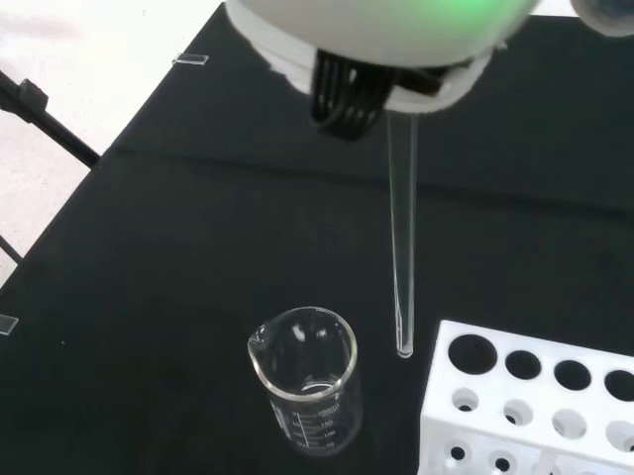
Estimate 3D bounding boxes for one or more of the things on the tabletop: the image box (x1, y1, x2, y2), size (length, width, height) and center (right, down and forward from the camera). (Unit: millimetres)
glass beaker: [248, 307, 363, 456]; [69, 65, 97]; [-3, 105, 429] mm

